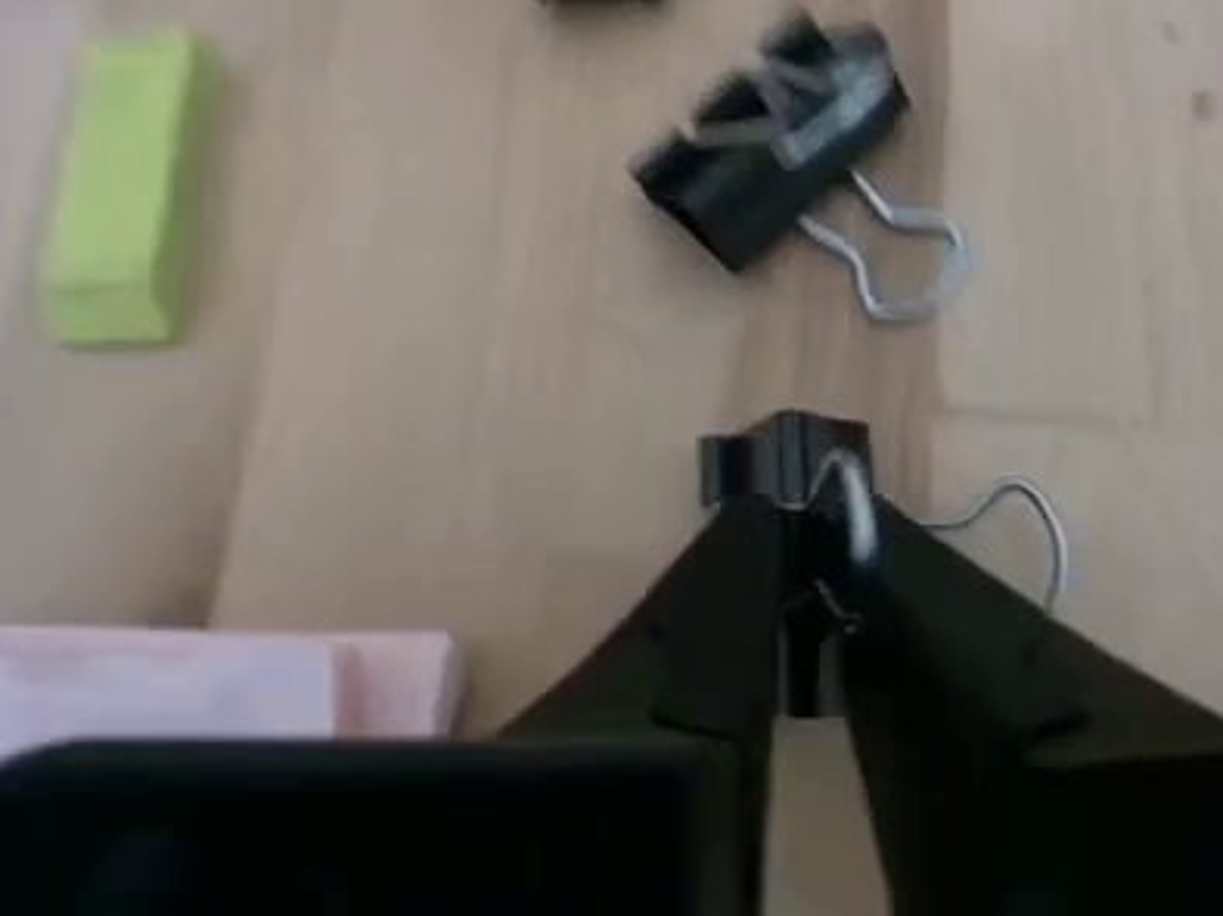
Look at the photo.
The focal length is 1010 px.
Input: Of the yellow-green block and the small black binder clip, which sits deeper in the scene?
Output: the yellow-green block
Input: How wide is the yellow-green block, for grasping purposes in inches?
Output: 0.9 in
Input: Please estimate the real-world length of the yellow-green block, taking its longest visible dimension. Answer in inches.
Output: 1.9 in
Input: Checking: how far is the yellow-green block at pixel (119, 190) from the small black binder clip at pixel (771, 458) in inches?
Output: 4.1 in
